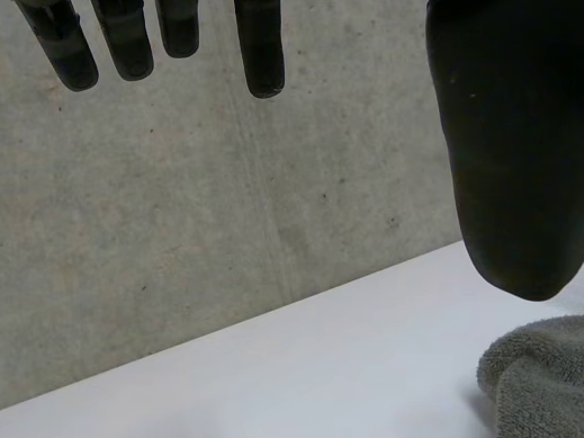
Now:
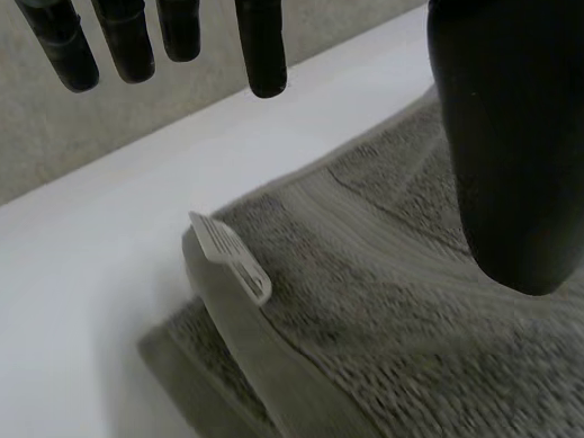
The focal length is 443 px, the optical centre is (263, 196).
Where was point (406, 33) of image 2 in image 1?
[439, 279]
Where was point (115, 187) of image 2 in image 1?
[131, 420]
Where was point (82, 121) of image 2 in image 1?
[122, 326]
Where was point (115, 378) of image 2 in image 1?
out of view
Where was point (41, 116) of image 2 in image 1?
[87, 320]
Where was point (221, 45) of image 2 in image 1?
[260, 268]
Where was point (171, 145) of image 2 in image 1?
[194, 373]
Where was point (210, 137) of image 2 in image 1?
[230, 377]
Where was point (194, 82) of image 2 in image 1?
[230, 299]
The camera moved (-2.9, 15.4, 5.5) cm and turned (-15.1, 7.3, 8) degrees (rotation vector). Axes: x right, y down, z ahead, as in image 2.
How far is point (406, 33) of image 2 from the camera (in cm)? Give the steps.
Match in image 1: (439, 279)
Lens distortion: small
Corrected for the turn = (439, 279) rotated by (15.1, -7.3, -8) degrees = (377, 140)
Parallax in y = 140 − 33 = 107 px
Pixels from centre = 140 − 196 = -56 px
Depth = (focal length × move down − pixels from centre × move ahead) ÷ parallax = (443 × 15.4 − (-56) × 5.5) ÷ 107 = (6822.2 − (-308)) ÷ 107 = 7130.2 ÷ 107 = 66.6 cm
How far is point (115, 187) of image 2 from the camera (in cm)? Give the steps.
Match in image 1: (131, 420)
Lens distortion: small
Corrected for the turn = (131, 420) rotated by (15.1, -7.3, -8) degrees = (106, 313)
Parallax in y = 313 − 187 = 126 px
Pixels from centre = 313 − 196 = 117 px
Depth = (focal length × move down − pixels from centre × move ahead) ÷ parallax = (443 × 15.4 − 117 × 5.5) ÷ 126 = (6822.2 − 643.5) ÷ 126 = 6178.7 ÷ 126 = 49.0 cm
